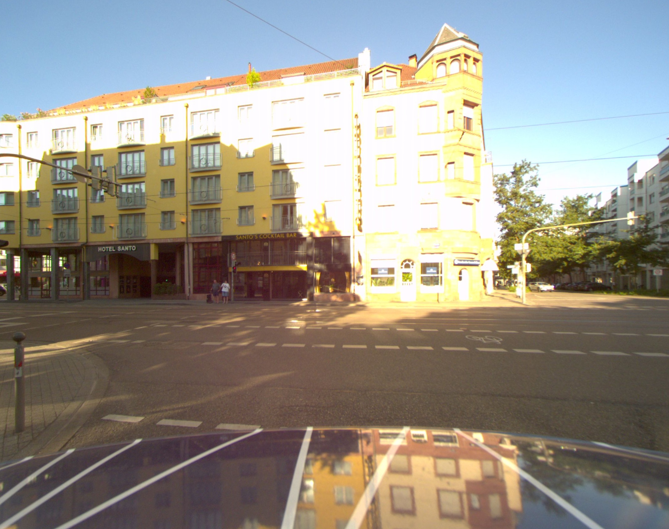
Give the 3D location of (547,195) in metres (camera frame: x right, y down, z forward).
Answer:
(32.43, -10.46, 47.78)

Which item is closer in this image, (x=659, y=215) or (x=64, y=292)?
(x=64, y=292)

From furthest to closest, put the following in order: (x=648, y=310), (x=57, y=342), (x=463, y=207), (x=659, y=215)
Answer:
(x=659, y=215), (x=463, y=207), (x=648, y=310), (x=57, y=342)

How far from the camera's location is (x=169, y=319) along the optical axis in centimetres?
1203

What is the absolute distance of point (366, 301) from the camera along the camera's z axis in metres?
21.4

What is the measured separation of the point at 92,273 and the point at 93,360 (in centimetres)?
2885

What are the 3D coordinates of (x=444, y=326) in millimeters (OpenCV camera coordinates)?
(3873, 2248, 10443)

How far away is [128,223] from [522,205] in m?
52.3

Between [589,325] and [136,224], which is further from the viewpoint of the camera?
[136,224]

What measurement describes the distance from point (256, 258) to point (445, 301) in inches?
577

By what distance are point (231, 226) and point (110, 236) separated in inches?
452

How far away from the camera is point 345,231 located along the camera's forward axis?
21766 mm

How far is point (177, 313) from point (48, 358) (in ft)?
29.3

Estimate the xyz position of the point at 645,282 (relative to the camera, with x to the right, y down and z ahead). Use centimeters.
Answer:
(4787, 292, 4853)

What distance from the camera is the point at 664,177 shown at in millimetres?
41364

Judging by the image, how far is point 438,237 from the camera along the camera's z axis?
21.3 m

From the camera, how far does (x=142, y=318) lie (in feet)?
39.3

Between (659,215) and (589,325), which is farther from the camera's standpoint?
(659,215)

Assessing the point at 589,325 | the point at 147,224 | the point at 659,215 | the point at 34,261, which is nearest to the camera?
the point at 589,325

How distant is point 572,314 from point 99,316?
903 inches

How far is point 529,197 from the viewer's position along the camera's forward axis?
48.7m

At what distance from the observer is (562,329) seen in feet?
32.6

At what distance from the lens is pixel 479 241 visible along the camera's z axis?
22293 mm
